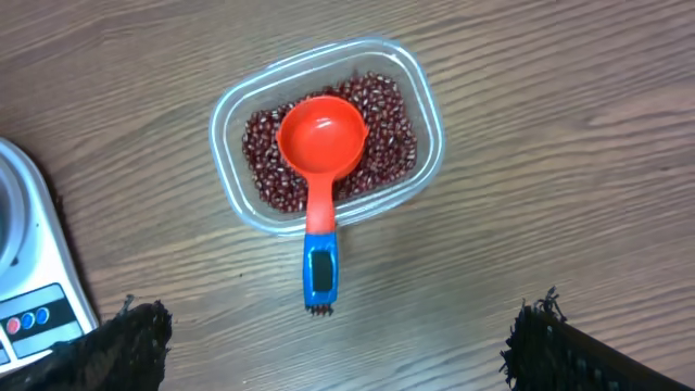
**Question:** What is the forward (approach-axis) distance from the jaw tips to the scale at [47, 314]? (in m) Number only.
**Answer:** 0.17

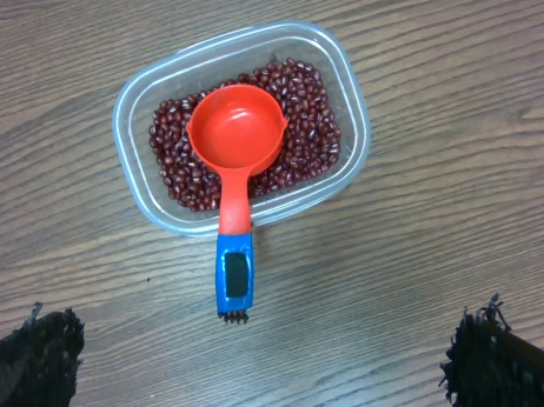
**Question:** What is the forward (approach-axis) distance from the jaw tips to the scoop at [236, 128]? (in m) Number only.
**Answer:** 0.20

